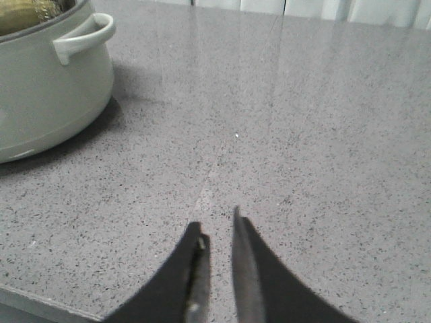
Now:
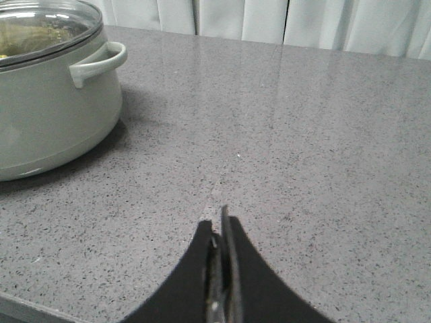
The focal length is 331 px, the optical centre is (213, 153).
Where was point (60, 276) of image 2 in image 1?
[52, 263]
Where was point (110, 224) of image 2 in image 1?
[104, 209]
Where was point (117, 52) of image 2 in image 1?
[105, 24]
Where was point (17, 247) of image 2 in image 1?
[7, 234]
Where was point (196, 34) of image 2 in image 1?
[192, 4]
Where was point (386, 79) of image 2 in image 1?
[391, 51]
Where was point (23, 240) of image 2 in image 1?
[13, 227]
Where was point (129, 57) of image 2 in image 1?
[121, 30]
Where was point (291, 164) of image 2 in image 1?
[291, 144]
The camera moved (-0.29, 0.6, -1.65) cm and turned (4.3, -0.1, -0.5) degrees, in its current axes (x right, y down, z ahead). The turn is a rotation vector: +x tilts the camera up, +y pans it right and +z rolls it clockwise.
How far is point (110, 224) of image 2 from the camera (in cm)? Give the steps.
Match in image 1: (104, 209)
Lens distortion: small
With the camera's turn undone = (104, 209) rotated by (-4.3, 0.1, 0.5) degrees = (102, 234)
Disparity in y = 234 - 224 = 10 px
Pixels from centre = 234 - 153 = 81 px
Depth = (focal length * move down - pixels from centre * move ahead) / disparity = (331 * 0.6 - 81 * (-1.65)) / 10 = (198.6 - (-133.65)) / 10 = 332.25 / 10 = 33.2 cm
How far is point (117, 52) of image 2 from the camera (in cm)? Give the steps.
Match in image 1: (105, 24)
Lens distortion: small
With the camera's turn undone = (105, 24) rotated by (-4.3, 0.1, 0.5) degrees = (109, 51)
Disparity in x = 109 - 117 = -8 px, too small to triangulate
Depth ≈ 37.6 cm
